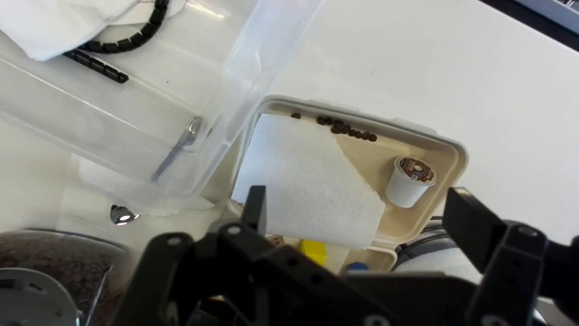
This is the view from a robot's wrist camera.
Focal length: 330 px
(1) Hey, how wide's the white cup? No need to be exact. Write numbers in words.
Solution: forty millimetres
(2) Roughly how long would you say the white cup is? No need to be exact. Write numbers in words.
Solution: fifty-nine millimetres
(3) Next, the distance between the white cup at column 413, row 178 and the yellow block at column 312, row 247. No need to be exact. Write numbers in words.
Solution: one hundred fifty-six millimetres
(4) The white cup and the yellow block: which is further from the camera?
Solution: the yellow block
